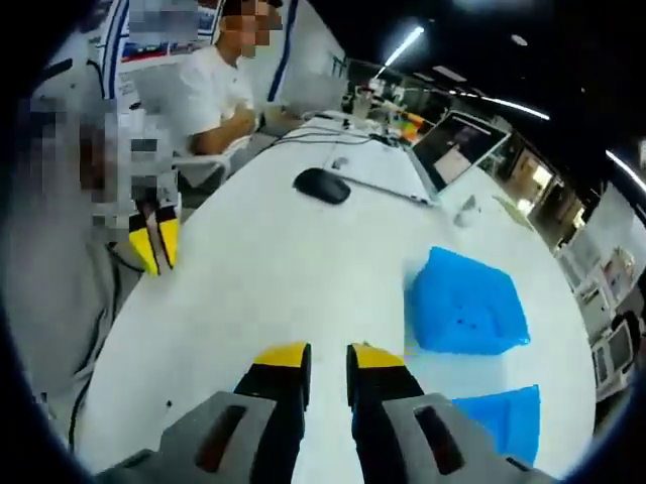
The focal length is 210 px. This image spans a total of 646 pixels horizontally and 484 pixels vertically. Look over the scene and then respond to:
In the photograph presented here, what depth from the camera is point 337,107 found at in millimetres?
1588

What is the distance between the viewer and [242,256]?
0.770 ft

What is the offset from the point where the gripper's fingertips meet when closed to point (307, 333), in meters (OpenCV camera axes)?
(-0.031, 0.029, 0.061)

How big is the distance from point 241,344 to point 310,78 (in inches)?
81.77

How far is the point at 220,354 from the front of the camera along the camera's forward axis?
0.500 feet

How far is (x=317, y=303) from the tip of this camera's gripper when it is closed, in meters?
0.091

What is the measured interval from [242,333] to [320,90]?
198.0cm

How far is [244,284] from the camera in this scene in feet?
0.687

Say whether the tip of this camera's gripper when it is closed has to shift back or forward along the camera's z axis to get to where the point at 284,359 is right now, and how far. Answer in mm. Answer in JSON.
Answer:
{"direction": "back", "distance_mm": 44}

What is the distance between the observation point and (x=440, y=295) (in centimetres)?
18.9

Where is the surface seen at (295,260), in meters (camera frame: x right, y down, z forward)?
(-0.038, 0.019, 0.249)

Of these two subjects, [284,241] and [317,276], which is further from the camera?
[284,241]

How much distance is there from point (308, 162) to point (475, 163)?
14.20 inches

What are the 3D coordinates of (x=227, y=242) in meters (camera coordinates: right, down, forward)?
(-0.124, -0.002, 0.243)

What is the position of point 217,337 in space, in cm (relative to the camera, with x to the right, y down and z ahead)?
(-10.1, 8.5, 16.3)

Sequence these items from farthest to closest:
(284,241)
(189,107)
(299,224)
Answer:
(189,107)
(299,224)
(284,241)

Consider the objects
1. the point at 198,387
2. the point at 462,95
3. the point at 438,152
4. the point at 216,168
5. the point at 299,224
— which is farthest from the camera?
the point at 462,95

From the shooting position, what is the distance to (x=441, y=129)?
537 mm

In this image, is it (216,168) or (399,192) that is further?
(216,168)

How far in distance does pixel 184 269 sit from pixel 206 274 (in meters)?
0.030

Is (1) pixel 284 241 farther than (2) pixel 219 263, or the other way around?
(1) pixel 284 241

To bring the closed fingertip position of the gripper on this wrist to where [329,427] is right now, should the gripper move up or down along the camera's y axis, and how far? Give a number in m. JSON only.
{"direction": "down", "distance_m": 0.096}

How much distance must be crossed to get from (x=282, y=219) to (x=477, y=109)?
17.988 feet

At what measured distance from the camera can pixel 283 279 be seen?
0.226 m

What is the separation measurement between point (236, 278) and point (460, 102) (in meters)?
5.593

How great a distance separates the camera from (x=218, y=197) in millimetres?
302

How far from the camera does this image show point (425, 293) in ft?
0.731
